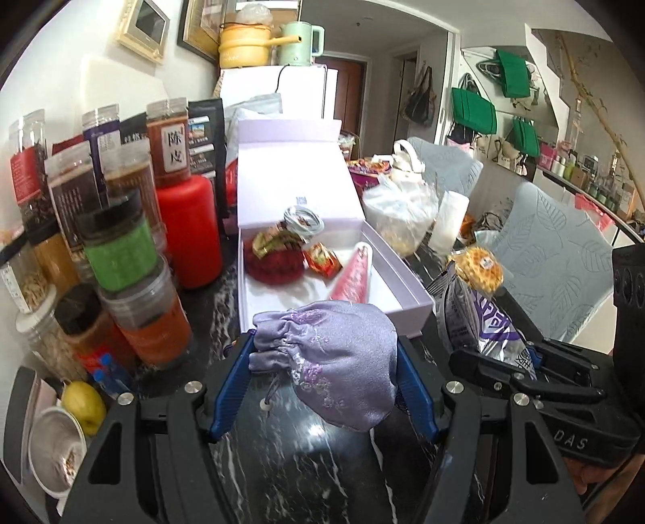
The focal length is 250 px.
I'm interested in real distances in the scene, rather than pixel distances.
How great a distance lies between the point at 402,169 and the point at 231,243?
1.499ft

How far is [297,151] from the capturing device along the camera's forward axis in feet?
1.581

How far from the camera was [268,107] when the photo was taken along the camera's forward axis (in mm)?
552

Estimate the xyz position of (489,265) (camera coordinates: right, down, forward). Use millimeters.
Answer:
(300, -13, 369)

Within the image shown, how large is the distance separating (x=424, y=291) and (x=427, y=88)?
7.852ft

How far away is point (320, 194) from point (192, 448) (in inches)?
17.31

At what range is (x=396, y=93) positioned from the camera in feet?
8.195

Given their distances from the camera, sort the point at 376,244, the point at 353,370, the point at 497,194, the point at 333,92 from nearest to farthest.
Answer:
the point at 353,370 < the point at 376,244 < the point at 333,92 < the point at 497,194

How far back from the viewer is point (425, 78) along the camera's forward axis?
5.442ft

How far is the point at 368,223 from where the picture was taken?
1.495 ft

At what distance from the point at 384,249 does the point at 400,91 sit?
3185mm

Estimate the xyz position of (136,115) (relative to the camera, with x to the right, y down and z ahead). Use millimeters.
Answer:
(-292, -250, 247)

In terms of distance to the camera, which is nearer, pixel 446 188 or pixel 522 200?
pixel 522 200

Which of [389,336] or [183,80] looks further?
[183,80]

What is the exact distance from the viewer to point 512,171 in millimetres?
1626

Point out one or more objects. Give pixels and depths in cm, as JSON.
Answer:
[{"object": "lilac embroidered pouch", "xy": [326, 363], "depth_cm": 9.1}, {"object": "red bottle", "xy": [193, 230], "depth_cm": 29.6}, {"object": "small red packet", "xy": [323, 262], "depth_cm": 37.6}, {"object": "white open box", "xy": [408, 298], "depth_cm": 33.0}, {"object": "dark marble table", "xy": [290, 463], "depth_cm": 17.4}]

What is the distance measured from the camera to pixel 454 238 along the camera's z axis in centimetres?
46.6

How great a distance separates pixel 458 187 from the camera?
674 millimetres
